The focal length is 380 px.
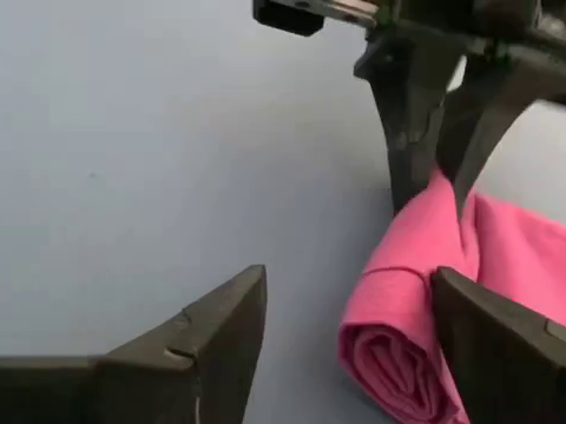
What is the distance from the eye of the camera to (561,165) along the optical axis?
0.277 metres

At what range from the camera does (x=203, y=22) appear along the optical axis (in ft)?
0.911

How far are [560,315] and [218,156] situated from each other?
174mm

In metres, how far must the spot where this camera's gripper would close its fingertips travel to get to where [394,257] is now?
0.015

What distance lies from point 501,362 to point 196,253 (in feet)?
0.354

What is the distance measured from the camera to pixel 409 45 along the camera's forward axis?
0.519ft

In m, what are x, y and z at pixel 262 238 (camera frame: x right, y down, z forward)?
(-0.008, 0.011, 0.160)

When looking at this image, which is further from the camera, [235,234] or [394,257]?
[235,234]

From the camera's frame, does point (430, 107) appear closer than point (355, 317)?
No

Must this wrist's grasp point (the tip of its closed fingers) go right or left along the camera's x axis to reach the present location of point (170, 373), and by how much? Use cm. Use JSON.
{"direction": "left", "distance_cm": 3.4}

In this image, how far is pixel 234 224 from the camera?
0.525 feet

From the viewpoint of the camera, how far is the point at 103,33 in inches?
9.09

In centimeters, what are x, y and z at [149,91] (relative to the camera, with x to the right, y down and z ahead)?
(-6.9, -6.3, 20.4)

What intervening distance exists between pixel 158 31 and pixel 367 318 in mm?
235

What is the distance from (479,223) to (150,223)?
0.161 metres

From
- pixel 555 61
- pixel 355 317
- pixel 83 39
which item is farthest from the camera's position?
pixel 83 39

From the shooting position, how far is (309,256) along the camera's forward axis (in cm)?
16.2

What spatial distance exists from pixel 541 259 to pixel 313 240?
12.0 cm

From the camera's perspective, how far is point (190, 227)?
15.3 cm

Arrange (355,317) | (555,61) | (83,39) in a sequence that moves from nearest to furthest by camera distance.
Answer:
(355,317)
(555,61)
(83,39)

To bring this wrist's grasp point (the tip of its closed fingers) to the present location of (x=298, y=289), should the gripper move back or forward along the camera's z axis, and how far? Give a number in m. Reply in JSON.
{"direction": "forward", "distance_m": 0.042}

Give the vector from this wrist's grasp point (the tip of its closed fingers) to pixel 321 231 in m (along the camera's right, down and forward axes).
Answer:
(-0.002, -0.010, 0.064)

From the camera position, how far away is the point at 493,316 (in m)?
0.071

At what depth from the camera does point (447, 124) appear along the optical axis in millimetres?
177

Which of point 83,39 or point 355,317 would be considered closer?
point 355,317

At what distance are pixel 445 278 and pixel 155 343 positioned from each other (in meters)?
0.068

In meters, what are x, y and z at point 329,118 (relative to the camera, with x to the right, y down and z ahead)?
(0.029, -0.058, 0.235)
